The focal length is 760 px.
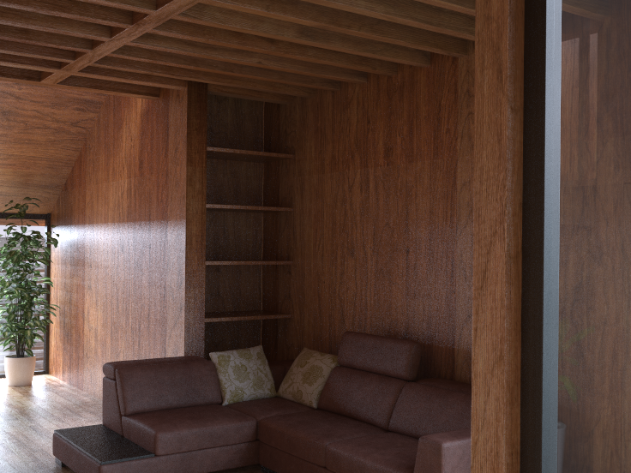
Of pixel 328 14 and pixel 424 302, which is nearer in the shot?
pixel 328 14

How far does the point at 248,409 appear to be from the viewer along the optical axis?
4.42 m

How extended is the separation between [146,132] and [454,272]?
2570 millimetres

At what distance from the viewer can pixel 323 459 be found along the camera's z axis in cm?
374

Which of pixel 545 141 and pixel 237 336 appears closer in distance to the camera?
pixel 545 141

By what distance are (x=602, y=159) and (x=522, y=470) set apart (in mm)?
721

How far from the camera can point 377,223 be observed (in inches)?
183

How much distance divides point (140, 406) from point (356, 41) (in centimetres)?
234

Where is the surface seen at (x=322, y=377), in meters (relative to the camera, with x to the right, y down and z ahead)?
(0.04, 0.84, 4.54)

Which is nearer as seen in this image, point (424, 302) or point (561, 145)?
point (561, 145)

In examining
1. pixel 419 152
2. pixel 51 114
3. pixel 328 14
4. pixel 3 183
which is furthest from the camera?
pixel 3 183

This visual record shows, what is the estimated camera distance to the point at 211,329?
18.0ft

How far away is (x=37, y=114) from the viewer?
6.08m

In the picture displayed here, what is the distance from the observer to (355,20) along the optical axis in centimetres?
364

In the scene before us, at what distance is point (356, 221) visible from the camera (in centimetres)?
482

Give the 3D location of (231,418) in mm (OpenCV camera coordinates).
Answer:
(-467, 1008, 4187)

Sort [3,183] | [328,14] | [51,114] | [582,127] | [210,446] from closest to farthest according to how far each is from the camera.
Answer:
[582,127], [328,14], [210,446], [51,114], [3,183]

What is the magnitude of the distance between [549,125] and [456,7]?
1.71 metres

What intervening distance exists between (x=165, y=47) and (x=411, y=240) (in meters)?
1.73

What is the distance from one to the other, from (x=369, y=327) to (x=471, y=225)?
1030mm

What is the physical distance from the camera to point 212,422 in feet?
13.5

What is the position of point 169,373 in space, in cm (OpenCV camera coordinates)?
(-86, 81, 446)

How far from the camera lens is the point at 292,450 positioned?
394 cm
